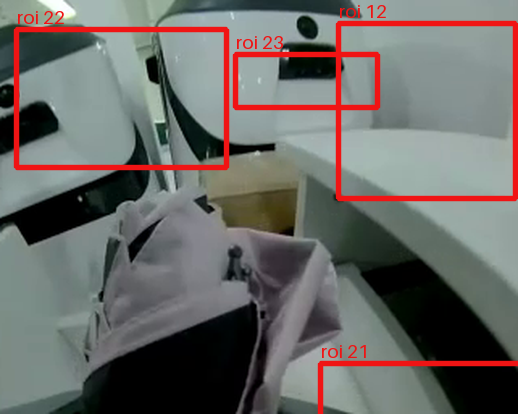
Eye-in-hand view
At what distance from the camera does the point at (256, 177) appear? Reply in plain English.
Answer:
The depth is 368 mm.
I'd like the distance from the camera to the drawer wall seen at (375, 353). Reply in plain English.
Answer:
Close to 185 mm.
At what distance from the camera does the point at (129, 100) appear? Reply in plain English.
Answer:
It's 651 mm away.
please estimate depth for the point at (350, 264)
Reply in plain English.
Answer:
Depth: 266 mm.
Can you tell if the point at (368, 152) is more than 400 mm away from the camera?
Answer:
nope
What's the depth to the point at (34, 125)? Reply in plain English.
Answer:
About 380 mm.
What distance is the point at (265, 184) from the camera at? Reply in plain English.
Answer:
346 mm from the camera.
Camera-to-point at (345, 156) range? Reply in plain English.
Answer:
It's about 167 mm away.
